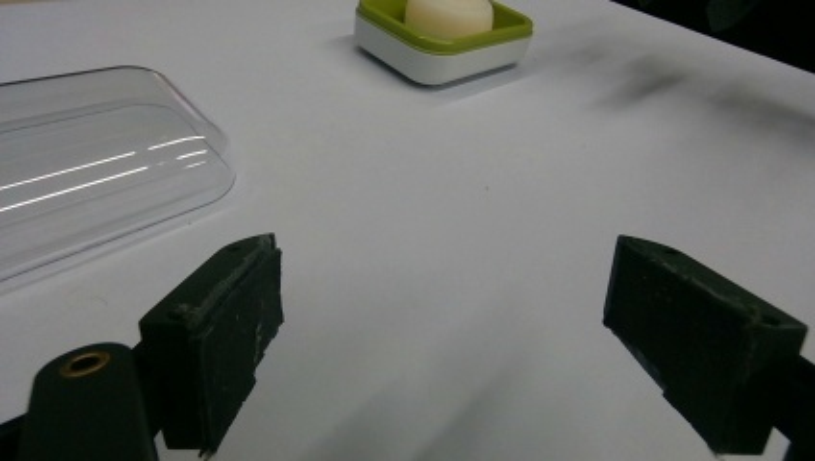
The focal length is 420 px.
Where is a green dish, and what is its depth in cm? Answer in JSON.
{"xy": [444, 47], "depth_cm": 28.1}
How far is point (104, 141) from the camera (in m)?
0.205
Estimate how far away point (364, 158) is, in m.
0.236
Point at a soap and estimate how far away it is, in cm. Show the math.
Location: (448, 20)
Edge pixels: (406, 20), (493, 20)
Size in pixels = 493 − 406 = 87 px
True size ≈ 6.7 cm
Distance = focal length × true size ÷ size in pixels = 420 × 6.7 ÷ 87 = 32.3 cm
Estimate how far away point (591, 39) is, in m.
0.453
